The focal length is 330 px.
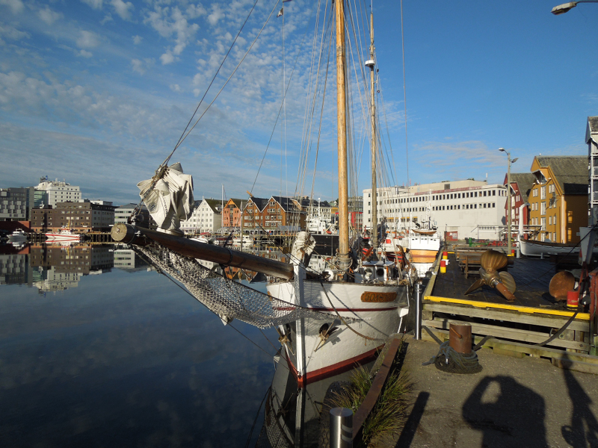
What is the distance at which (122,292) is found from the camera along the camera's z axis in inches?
1026

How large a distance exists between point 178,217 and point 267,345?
10.4 metres

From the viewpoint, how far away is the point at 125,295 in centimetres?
2494

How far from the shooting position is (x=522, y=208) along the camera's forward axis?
4659cm

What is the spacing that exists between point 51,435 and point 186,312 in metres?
12.3

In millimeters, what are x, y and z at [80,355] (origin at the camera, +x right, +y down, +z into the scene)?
(-8688, 5213, 13070)

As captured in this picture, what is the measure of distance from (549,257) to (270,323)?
68.6ft

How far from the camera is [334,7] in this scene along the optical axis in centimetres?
1278

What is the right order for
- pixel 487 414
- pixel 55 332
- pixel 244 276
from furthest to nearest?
pixel 244 276 > pixel 55 332 > pixel 487 414

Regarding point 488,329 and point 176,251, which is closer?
point 176,251

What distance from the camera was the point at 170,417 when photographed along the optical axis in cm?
880

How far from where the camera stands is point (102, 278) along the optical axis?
1328 inches

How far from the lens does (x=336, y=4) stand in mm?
11336

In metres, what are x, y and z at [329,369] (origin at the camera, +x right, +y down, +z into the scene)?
(0.93, 4.45, 10.08)

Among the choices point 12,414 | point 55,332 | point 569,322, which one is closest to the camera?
point 569,322

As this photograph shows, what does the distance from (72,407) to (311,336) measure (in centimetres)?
691

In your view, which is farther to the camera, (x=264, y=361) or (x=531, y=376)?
(x=264, y=361)

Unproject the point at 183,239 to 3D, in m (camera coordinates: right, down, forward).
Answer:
(-2.00, 0.27, 5.71)

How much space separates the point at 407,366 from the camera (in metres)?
6.95

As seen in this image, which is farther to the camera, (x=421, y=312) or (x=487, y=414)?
(x=421, y=312)

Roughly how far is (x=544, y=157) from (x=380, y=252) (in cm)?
3047

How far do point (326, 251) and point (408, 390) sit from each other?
6512 cm

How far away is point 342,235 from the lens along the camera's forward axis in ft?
34.9
